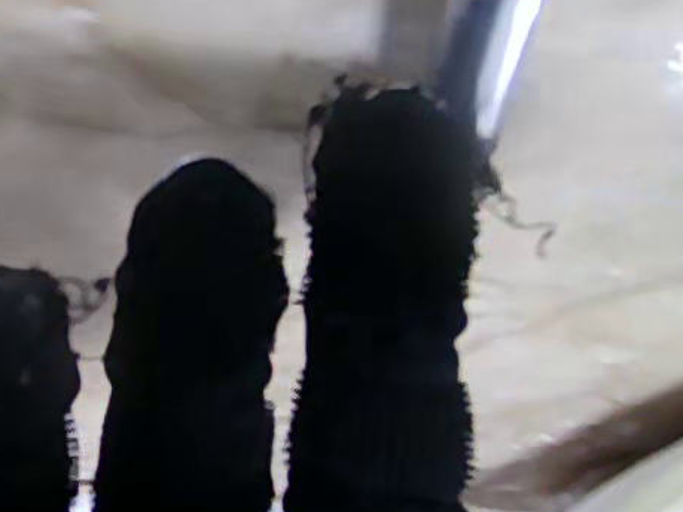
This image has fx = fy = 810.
The z-distance from the camera to the surface at 673,418 is 292 mm.
The estimated depth of the surface at 543,475 from the camera is 310 mm.
The surface at 101,158 appears at a camera distance of 107 mm.
